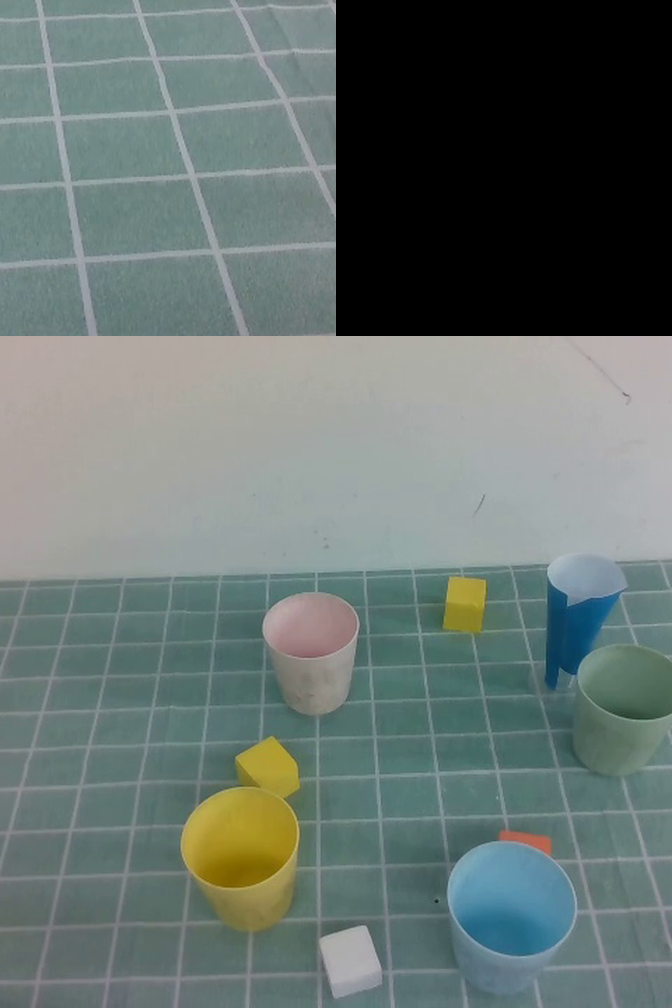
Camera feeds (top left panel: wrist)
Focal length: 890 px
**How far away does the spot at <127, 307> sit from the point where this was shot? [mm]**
Roughly 297 mm.

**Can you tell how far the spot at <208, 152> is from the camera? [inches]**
The spot at <208, 152> sits about 14.3 in away.

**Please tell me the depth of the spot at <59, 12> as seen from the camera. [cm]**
Around 44.0 cm.

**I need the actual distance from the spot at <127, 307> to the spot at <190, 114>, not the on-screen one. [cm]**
About 11.2 cm, straight-line.

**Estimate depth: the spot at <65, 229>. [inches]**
The depth is 12.7 in.

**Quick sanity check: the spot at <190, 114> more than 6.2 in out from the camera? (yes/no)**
yes

